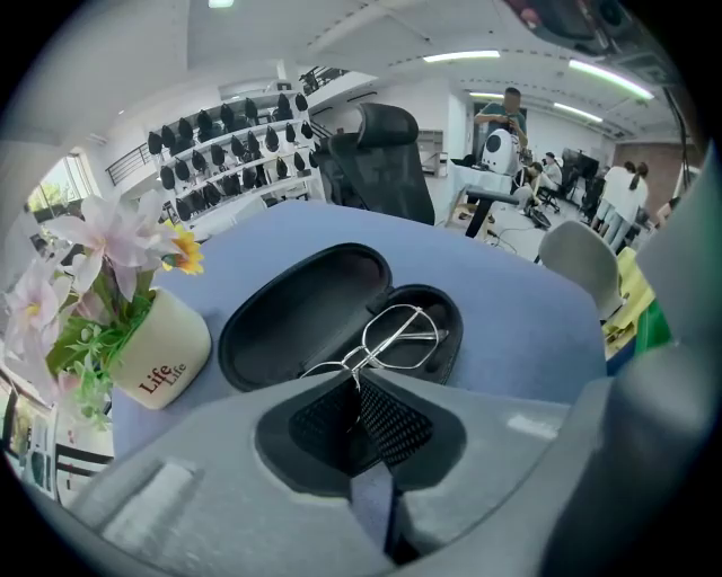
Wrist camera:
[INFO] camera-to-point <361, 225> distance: 0.3m
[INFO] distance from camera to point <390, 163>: 0.6m
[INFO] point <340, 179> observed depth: 1.6m
